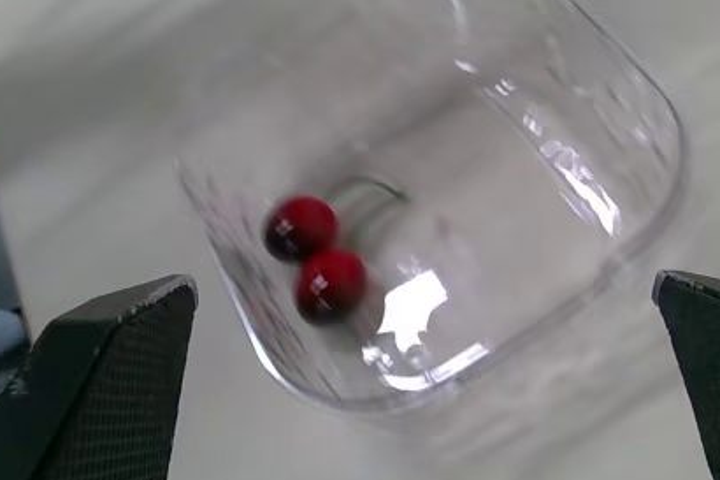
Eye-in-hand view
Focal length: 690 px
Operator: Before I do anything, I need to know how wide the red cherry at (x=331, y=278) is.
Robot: 2.6 cm
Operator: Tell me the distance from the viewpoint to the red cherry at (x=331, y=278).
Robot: 26.1 cm
